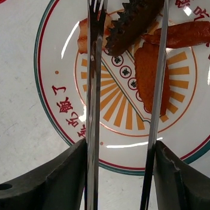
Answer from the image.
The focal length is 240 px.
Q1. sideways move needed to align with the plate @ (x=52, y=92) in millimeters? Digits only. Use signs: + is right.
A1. -78

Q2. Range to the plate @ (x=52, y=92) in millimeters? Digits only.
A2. 251

